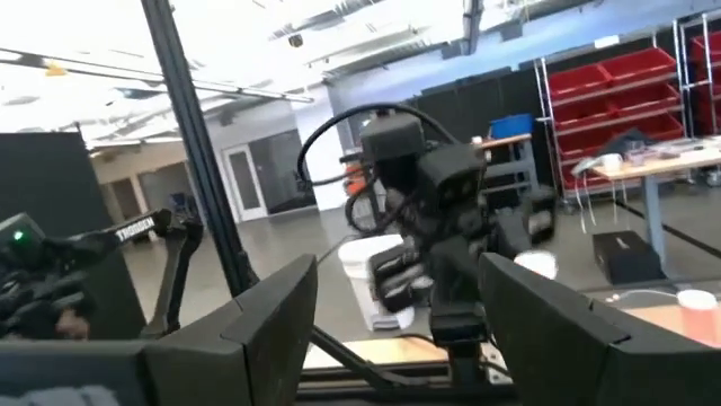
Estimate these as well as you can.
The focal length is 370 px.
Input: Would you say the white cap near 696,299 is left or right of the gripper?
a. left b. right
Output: b
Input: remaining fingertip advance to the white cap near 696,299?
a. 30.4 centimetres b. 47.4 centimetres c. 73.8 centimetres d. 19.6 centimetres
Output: d
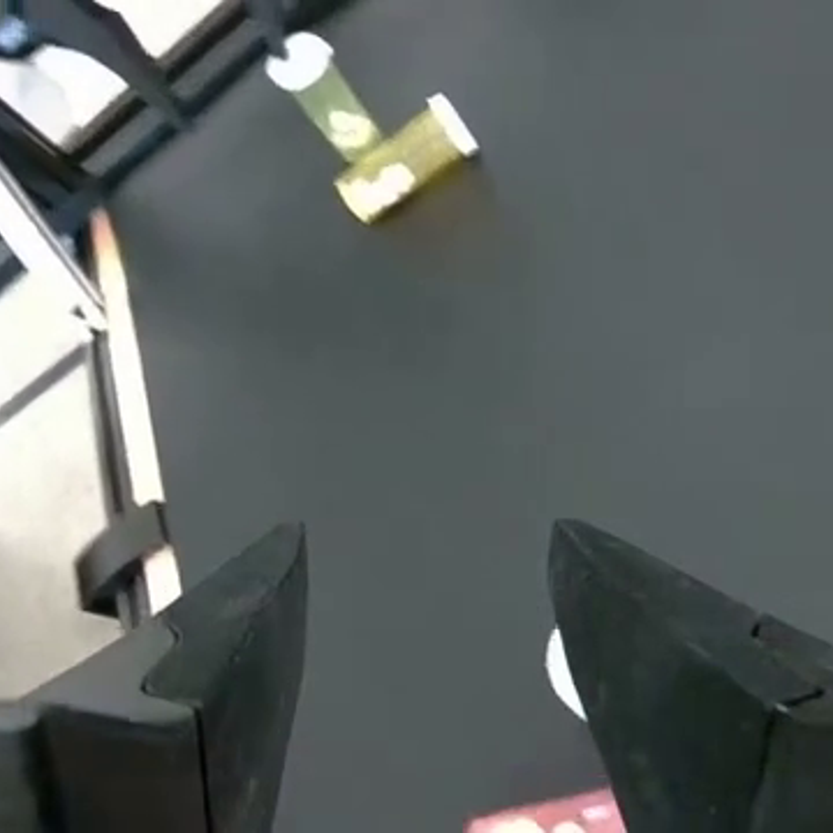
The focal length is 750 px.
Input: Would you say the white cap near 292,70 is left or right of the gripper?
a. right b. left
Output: b
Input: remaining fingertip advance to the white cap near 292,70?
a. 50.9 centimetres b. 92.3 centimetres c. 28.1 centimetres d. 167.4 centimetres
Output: c
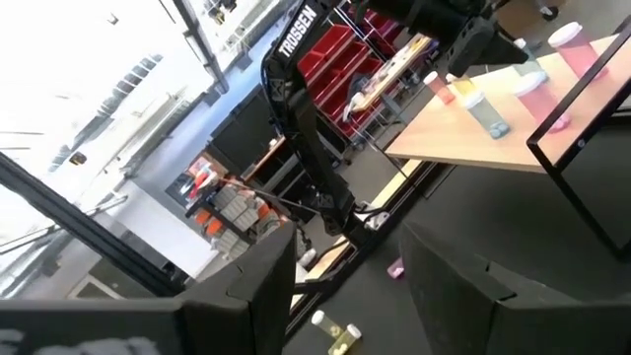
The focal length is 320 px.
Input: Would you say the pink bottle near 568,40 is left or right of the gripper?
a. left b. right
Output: b
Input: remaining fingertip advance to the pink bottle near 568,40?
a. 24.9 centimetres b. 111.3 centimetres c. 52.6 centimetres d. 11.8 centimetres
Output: a
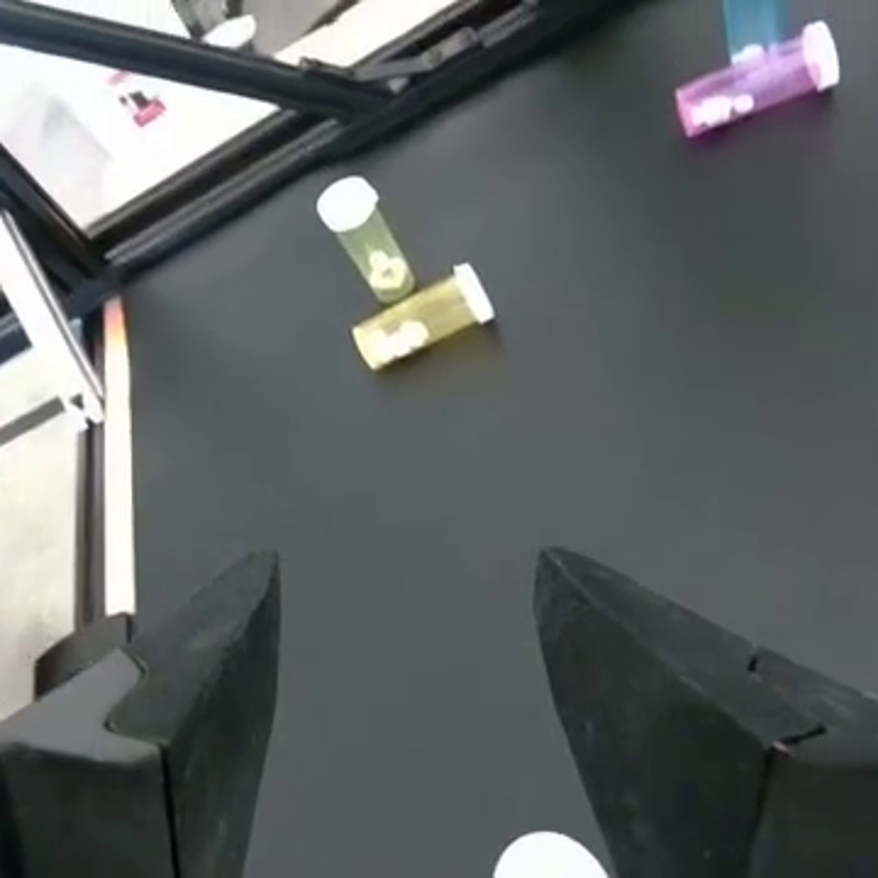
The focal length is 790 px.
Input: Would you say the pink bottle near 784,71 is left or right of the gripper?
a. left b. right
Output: b
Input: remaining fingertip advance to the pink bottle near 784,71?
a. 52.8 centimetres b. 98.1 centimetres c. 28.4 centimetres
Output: c
